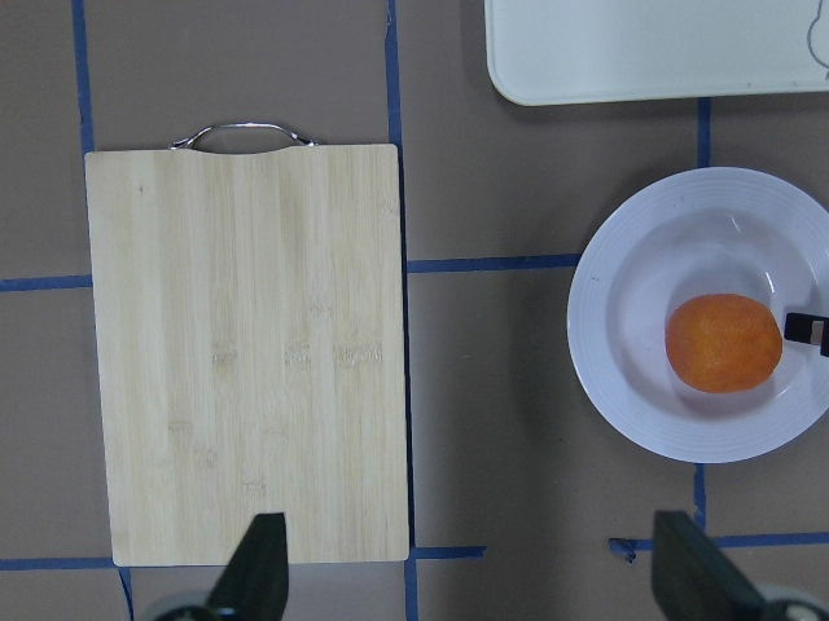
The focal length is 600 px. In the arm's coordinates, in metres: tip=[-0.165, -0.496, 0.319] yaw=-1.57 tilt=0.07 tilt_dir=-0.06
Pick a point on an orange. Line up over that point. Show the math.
Orange: pixel (723, 342)
Going straight down, the gripper lands at: (435, 365)
Offset right in the picture ≈ 0.199 m
Offset up in the picture ≈ 0.022 m
Picture right, in the arm's axes = (cos(yaw), sin(yaw)) = (cos(-1.57), sin(-1.57)) = (0.001, -1.000)
Picture up, in the arm's axes = (-sin(yaw), cos(yaw)) = (1.000, 0.001)
Move = offset right · picture right + offset up · picture up = 0.199 · (0.001, -1.000) + 0.022 · (1.000, 0.001) = (0.022, -0.199) m
New position = tip + move = (-0.165, -0.496) + (0.022, -0.199) = (-0.143, -0.695) m
Length of the move = √(0.022² + (-0.199)²) = 0.200 m
Already lined up (within 0.02 m)? 0.200 ≥ 0.02, so no
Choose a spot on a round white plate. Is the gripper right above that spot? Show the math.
Round white plate: pixel (706, 229)
Going straight down, the gripper lands at: (435, 365)
Offset right in the picture ≈ 0.208 m
Offset up in the picture ≈ 0.103 m
Picture right, in the arm's axes = (cos(yaw), sin(yaw)) = (cos(-1.57), sin(-1.57)) = (0.001, -1.000)
Picture up, in the arm's axes = (-sin(yaw), cos(yaw)) = (1.000, 0.001)
Move = offset right · picture right + offset up · picture up = 0.208 · (0.001, -1.000) + 0.103 · (1.000, 0.001) = (0.103, -0.208) m
New position = tip + move = (-0.165, -0.496) + (0.103, -0.208) = (-0.062, -0.704) m
Length of the move = √(0.103² + (-0.208)²) = 0.232 m
Lined up (within 0.02 m)? 0.232 ≥ 0.02, so no
